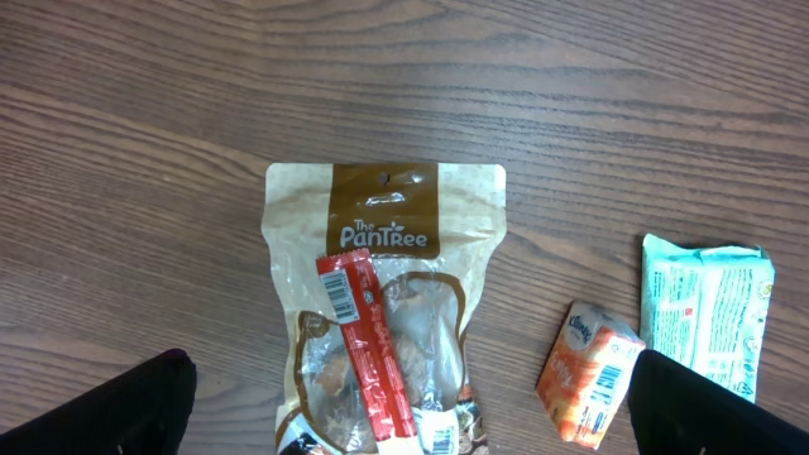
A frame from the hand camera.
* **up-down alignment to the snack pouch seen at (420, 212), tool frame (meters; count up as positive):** -0.034
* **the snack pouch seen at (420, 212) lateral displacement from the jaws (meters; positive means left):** -0.009
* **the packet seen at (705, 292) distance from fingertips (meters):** 0.253
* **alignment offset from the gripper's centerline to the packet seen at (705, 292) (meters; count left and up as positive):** [-0.192, -0.079]
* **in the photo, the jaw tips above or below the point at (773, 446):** above
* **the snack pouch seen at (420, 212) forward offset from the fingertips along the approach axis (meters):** 0.168
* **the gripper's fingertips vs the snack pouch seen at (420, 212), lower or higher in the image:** lower
